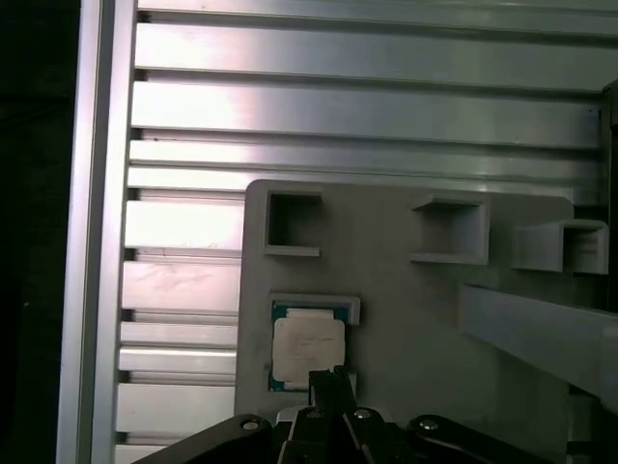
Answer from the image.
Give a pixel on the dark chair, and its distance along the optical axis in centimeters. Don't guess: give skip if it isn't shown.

skip

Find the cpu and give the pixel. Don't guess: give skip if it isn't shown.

(304, 351)

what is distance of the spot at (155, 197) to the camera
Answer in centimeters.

Approx. 26 cm

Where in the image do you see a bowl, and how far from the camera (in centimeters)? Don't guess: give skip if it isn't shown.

skip

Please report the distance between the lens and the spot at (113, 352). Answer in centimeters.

Approx. 25 cm

